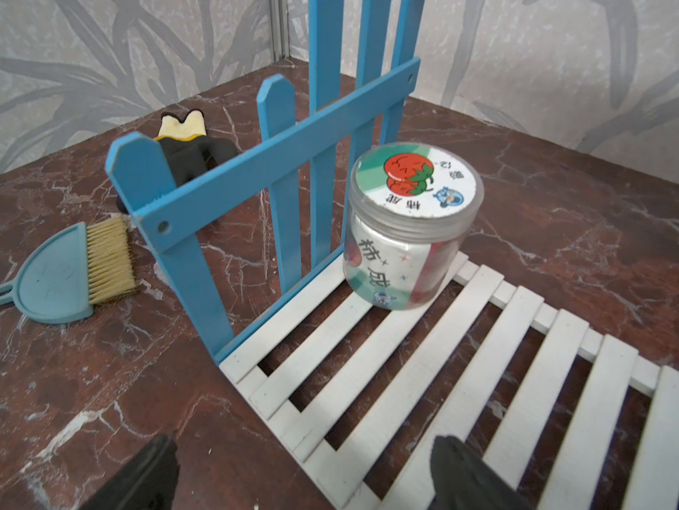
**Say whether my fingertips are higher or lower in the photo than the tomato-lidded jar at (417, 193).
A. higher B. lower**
B. lower

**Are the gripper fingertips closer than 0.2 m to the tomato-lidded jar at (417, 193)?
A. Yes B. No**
A. Yes

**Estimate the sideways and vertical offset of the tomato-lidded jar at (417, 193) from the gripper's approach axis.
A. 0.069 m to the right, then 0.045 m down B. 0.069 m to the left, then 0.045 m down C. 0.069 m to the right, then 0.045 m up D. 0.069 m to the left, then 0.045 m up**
C. 0.069 m to the right, then 0.045 m up

